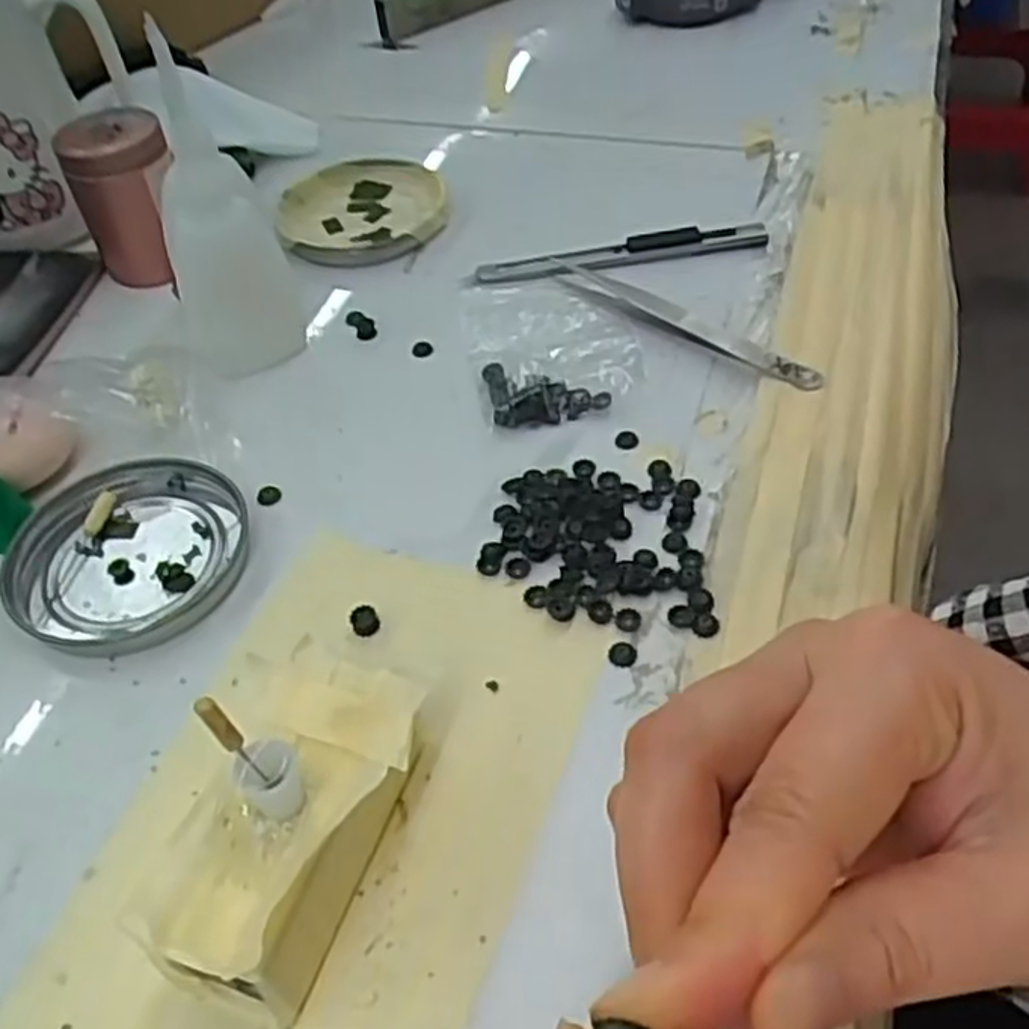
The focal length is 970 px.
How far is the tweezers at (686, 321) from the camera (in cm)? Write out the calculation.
Opposite edges: (553, 263), (822, 387)
Real span parallel to the image plane ≈ 11.7 cm
Span in pixels = √((822 - 553)² + (387 - 263)²) = 296 px
Depth = focal length · real span / span in pixels = 970 · 11.7 / 296 = 38.3 cm
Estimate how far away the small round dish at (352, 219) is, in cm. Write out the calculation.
Opposite edges: (275, 224), (448, 200)
Real span parallel to the image plane ≈ 8.3 cm
Span in pixels = √((448 - 275)² + (224 - 200)²) = 175 px
Depth = focal length · real span / span in pixels = 970 · 8.3 / 175 = 46.0 cm
